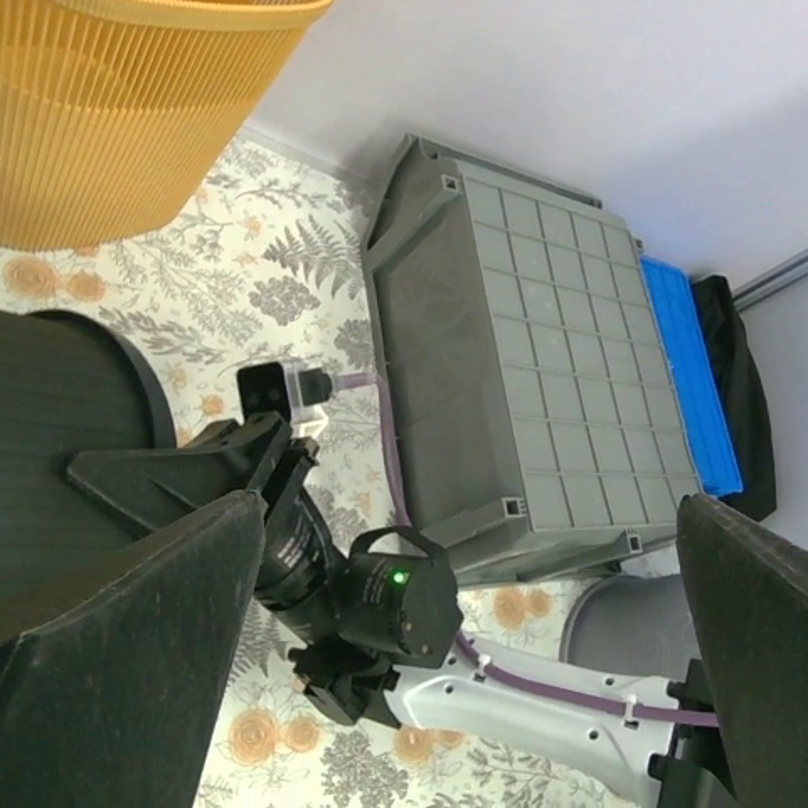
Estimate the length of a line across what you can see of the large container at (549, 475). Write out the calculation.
True size ≈ 30.4 cm
Edges: (388, 382), (650, 313)
Apparent size = √((650 − 388)² + (382 − 313)²) = 271 px
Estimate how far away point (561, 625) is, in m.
0.79
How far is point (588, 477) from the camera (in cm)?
66.0
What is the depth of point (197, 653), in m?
0.12
